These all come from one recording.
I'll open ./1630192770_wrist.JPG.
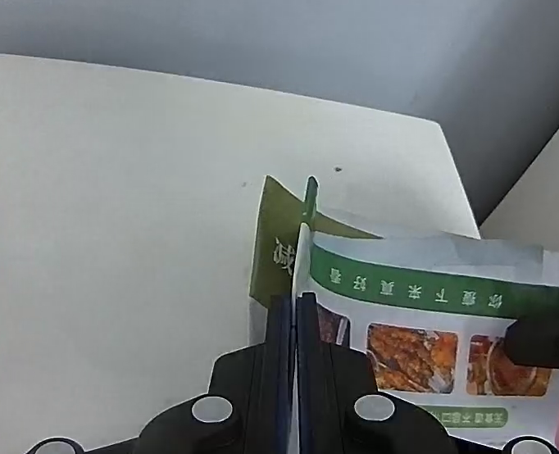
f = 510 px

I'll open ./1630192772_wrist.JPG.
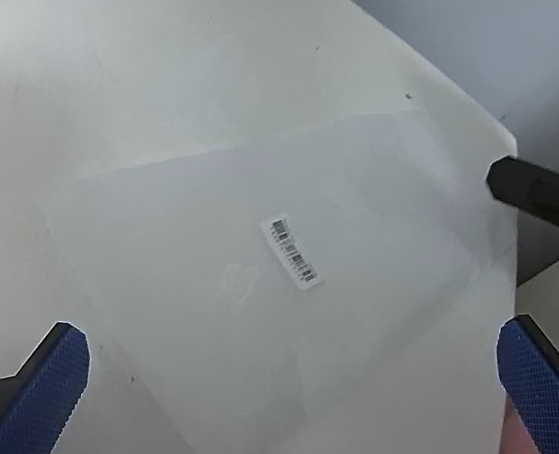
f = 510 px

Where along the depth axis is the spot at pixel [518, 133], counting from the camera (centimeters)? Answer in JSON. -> {"value_cm": 38.8}
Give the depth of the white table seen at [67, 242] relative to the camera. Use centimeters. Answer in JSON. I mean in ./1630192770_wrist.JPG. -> {"value_cm": 22.2}
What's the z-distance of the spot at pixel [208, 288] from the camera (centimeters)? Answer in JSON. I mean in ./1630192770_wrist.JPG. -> {"value_cm": 22.7}
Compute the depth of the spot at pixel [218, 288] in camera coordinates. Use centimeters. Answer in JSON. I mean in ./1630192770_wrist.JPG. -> {"value_cm": 22.8}
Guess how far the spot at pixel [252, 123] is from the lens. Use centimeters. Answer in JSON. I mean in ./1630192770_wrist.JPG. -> {"value_cm": 30.7}
